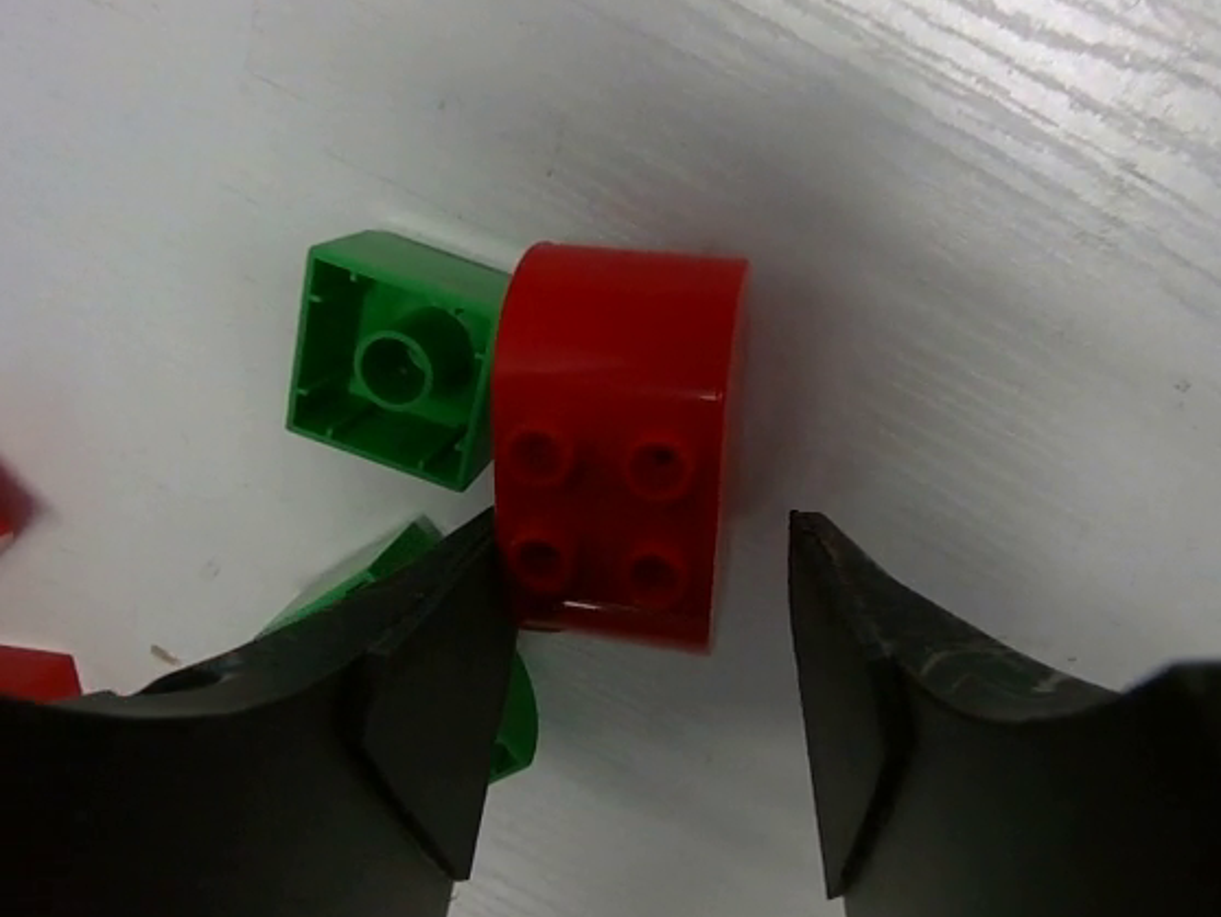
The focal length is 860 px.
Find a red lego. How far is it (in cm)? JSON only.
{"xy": [615, 368], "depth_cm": 11.2}
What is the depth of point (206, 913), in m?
0.058
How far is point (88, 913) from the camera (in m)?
0.047
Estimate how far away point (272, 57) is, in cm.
14.1
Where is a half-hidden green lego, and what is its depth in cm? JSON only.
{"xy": [390, 370], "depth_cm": 13.9}
